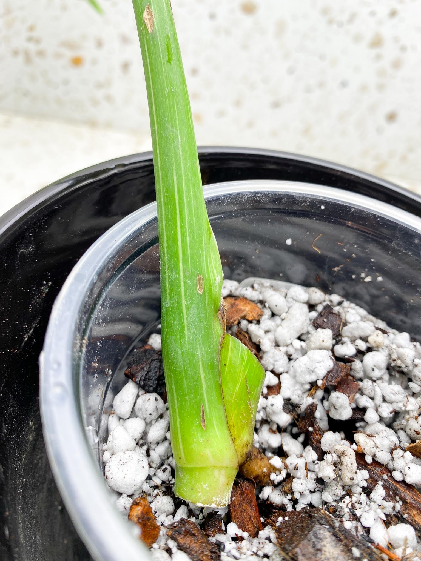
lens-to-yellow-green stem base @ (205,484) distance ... 6in
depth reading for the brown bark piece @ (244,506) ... 6in
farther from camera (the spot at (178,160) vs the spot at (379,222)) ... the spot at (379,222)
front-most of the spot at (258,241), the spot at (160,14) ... the spot at (160,14)
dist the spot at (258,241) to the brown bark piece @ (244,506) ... 3in
